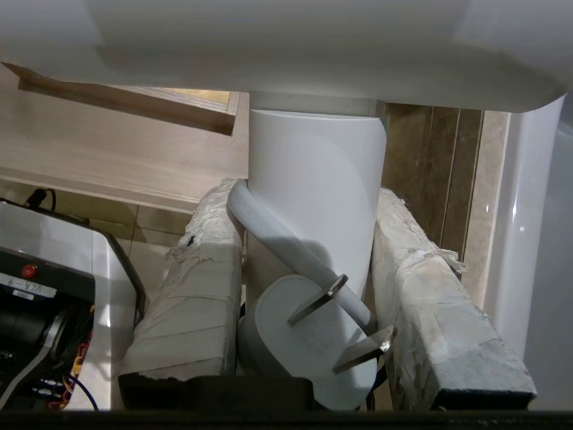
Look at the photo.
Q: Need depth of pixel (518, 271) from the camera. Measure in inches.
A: 24.4 inches, roughly.
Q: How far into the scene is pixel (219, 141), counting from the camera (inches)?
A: That's 33.4 inches.
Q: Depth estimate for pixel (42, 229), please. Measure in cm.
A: Around 75.8 centimeters.
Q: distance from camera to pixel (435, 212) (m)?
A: Close to 0.719 meters.
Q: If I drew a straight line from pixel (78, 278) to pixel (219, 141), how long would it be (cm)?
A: About 41.1 centimeters, straight-line.
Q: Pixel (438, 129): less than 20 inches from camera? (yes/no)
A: No
